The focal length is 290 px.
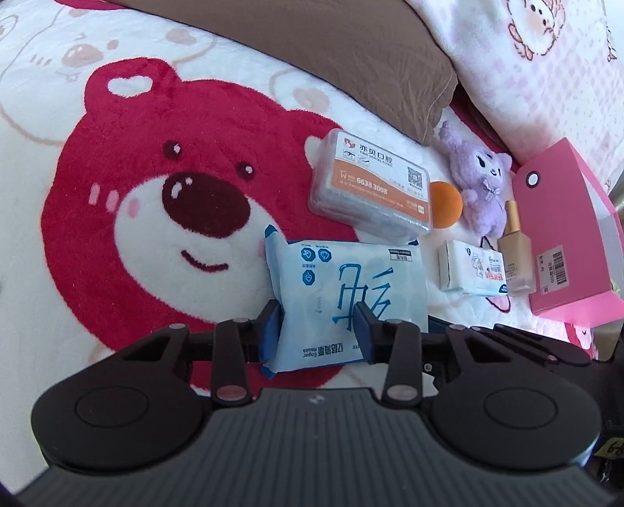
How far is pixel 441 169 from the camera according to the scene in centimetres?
27.0

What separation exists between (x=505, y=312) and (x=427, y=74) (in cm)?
24.8

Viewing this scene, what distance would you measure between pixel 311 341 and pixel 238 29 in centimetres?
26.1

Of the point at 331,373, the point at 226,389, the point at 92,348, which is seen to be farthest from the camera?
the point at 331,373

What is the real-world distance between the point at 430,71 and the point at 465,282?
0.20 m

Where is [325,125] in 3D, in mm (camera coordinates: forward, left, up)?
(226, -9, 93)

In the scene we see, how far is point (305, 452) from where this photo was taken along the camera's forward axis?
0.04m

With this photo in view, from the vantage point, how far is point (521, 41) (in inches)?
7.50

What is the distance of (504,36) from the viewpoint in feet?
0.62

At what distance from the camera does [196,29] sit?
20.8cm

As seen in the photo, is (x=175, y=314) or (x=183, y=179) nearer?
(x=175, y=314)

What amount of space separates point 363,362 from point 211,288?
0.10 m

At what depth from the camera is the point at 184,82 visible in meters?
0.19

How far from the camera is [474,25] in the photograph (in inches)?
7.74

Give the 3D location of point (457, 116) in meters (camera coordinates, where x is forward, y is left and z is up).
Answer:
(0.326, -0.188, 0.162)

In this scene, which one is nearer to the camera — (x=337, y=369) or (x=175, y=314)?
(x=175, y=314)

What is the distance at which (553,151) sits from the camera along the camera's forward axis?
0.27m

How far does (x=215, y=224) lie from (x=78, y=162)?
10.6 centimetres

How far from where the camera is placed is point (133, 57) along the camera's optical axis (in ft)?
0.57

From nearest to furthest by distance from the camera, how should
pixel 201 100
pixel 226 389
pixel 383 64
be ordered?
pixel 226 389 → pixel 201 100 → pixel 383 64

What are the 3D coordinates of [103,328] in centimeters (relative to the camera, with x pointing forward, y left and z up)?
(11.4, 10.7, -4.5)

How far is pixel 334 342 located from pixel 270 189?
0.10 m

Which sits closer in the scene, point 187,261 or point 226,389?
point 226,389
